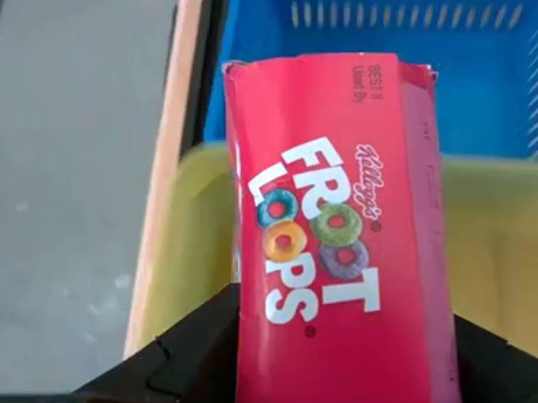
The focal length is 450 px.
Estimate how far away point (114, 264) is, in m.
1.139
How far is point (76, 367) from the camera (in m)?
1.085
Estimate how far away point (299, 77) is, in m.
0.076
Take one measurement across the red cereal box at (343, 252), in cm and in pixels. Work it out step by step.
True size ≈ 3.3 cm
Opposite edges: (239, 256), (443, 250)
Apparent size = √((443 − 239)² + (256 − 250)²) = 204 px
